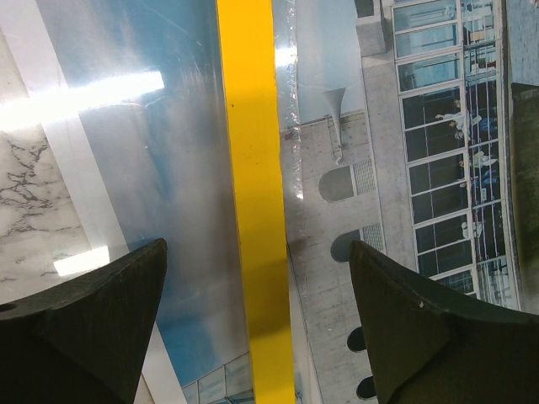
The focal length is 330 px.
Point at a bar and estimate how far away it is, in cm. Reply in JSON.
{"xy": [253, 168], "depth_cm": 13.7}
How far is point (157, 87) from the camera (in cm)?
14.2
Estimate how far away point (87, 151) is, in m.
0.141
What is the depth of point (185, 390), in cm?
18.0
